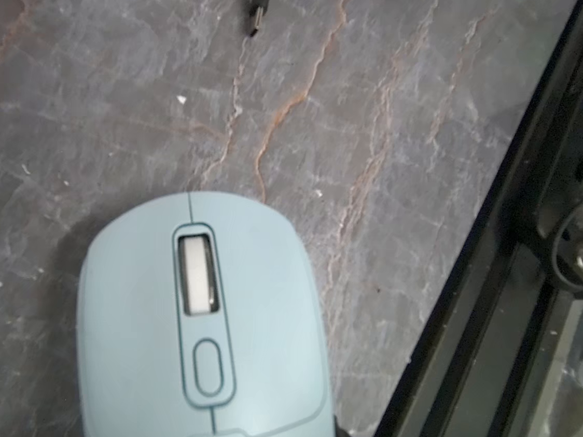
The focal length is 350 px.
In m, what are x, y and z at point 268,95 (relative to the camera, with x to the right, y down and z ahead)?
(-0.010, -0.045, 0.141)

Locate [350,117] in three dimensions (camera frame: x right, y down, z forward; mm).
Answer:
(23, -39, 159)

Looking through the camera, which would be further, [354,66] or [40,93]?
[354,66]

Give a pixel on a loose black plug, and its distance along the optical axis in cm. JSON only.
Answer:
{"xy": [260, 9], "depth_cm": 14.4}

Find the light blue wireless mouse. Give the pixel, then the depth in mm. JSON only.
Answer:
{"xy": [201, 363], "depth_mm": 64}

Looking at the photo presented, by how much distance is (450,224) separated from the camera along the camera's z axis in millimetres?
174

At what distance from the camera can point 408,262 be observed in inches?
6.27

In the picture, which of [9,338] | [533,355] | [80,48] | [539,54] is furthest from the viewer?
[539,54]

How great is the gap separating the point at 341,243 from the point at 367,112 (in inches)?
2.20

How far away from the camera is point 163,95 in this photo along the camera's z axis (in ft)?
0.394

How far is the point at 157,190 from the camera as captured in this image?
11.3 cm

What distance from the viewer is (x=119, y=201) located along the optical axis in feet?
0.348

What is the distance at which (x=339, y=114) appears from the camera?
6.14 inches

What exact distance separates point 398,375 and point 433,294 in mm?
36

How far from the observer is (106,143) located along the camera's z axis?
0.107 m

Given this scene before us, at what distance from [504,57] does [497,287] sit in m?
0.113

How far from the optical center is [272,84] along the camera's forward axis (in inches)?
5.63

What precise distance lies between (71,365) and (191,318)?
0.054 metres

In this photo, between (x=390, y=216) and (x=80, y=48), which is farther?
(x=390, y=216)
